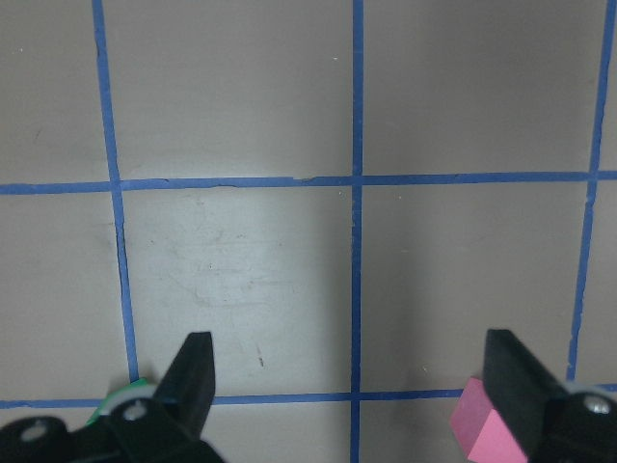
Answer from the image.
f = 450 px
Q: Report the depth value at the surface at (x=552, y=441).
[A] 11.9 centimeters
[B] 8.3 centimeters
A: [B] 8.3 centimeters
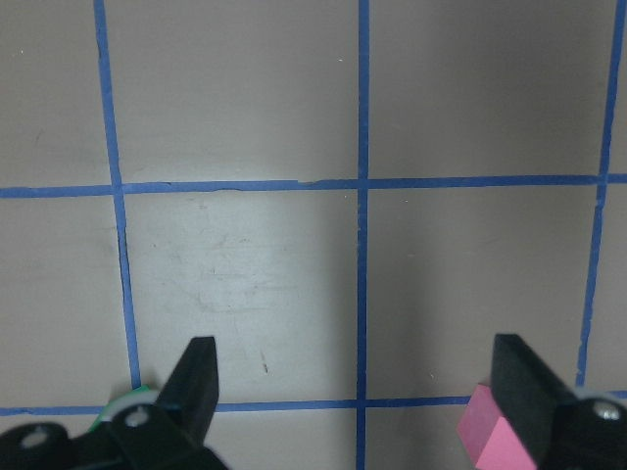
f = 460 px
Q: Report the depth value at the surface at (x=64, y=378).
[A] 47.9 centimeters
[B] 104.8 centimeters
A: [A] 47.9 centimeters
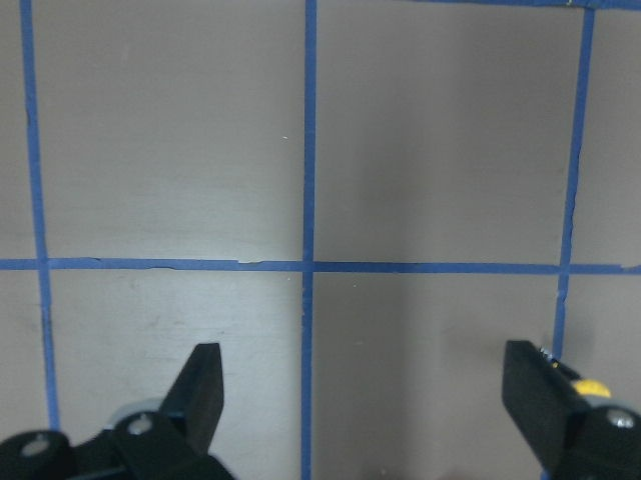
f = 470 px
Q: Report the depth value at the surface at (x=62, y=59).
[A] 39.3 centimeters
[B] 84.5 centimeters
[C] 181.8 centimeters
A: [A] 39.3 centimeters
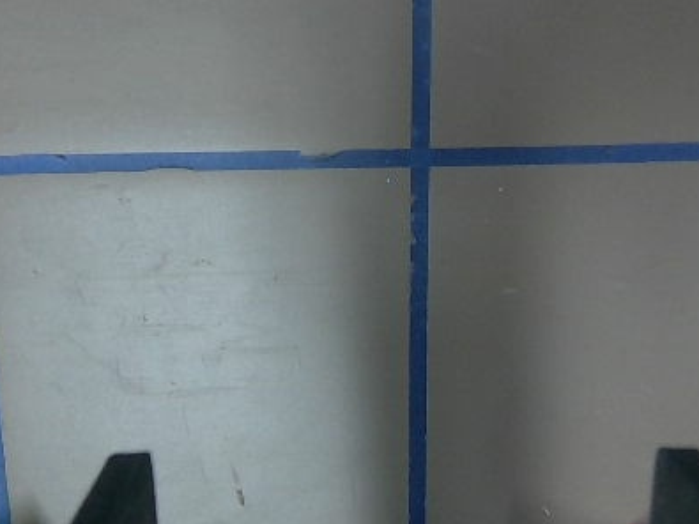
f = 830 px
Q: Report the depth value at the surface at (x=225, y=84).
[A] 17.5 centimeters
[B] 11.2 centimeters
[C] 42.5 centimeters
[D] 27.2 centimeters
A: [C] 42.5 centimeters
